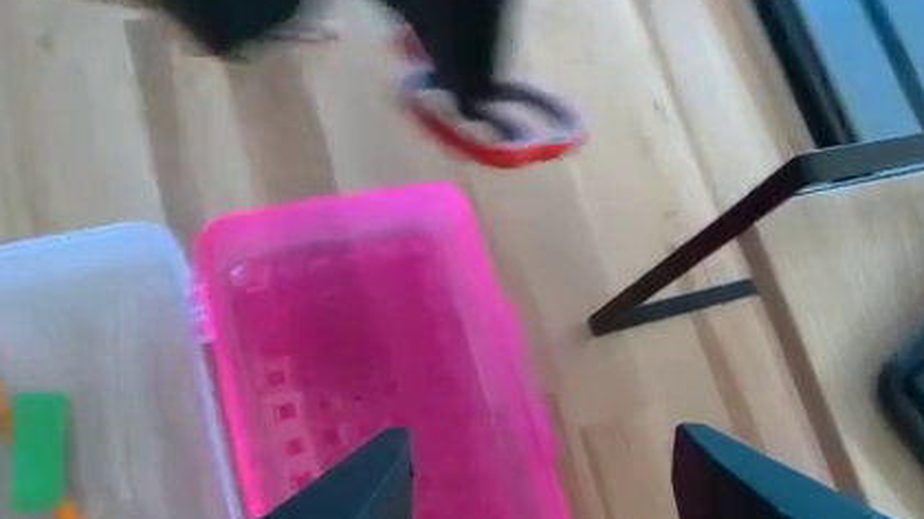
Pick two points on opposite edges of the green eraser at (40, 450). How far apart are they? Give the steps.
True size ≈ 5.0 cm
Edge pixels: (39, 511), (42, 393)
Size in pixels = sqrt((42 - 39)^2 + (511 - 393)^2) = 118 px
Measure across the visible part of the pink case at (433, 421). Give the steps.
True size ≈ 15.2 cm
Edge pixels: (238, 467), (540, 397)
Size in pixels = sqrt((540 - 238)^2 + (467 - 397)^2) = 310 px
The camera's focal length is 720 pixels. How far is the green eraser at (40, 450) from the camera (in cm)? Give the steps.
Distance from the camera = focal length * true size / size in pixels = 720 * 5.0 / 118 = 30.5 cm
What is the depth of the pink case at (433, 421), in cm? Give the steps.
Distance from the camera = focal length * true size / size in pixels = 720 * 15.2 / 310 = 35.3 cm
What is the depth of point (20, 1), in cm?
36.1
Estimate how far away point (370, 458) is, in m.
0.093
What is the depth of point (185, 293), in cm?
33.2
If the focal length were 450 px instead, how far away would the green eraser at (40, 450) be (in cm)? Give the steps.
Distance from the camera = focal length * true size / size in pixels = 450 * 5.0 / 118 = 19.1 cm
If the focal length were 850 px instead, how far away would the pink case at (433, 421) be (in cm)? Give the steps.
Distance from the camera = focal length * true size / size in pixels = 850 * 15.2 / 310 = 41.7 cm
